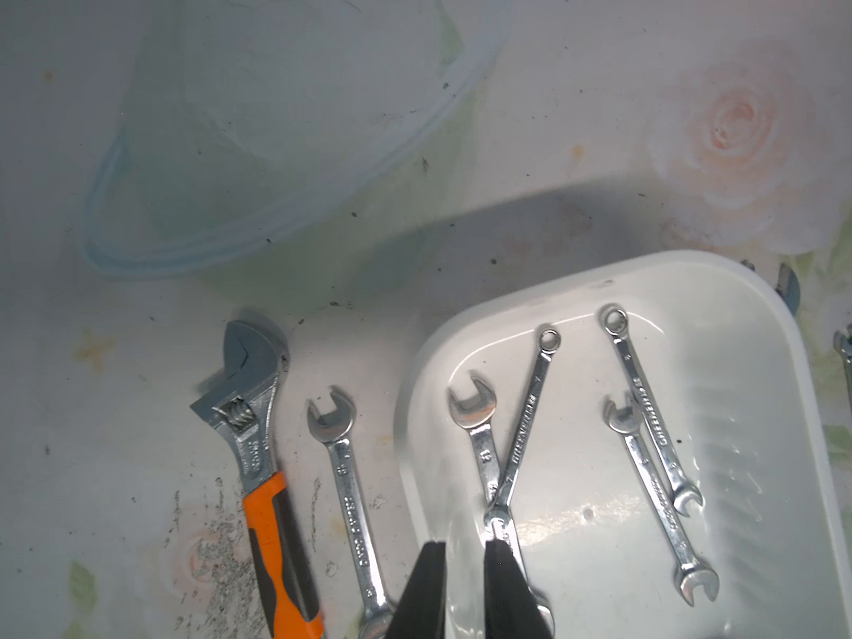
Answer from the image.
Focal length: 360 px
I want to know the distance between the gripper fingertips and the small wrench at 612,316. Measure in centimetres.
14.8 centimetres from the fingertips.

